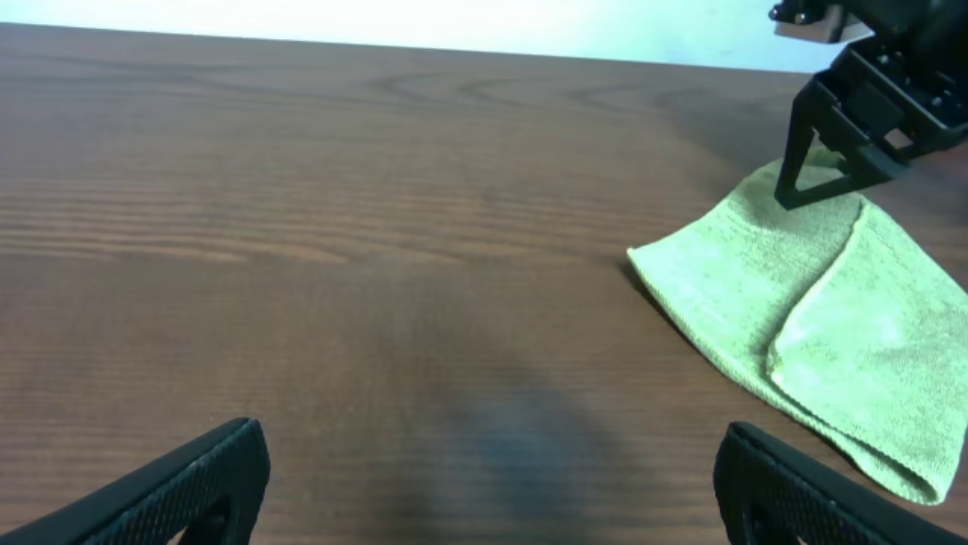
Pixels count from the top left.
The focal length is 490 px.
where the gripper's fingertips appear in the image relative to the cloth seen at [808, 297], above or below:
below
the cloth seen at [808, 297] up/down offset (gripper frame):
down by 8 cm
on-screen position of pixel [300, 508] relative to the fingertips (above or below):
below
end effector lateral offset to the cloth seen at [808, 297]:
right by 21 cm
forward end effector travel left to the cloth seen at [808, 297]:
21 cm
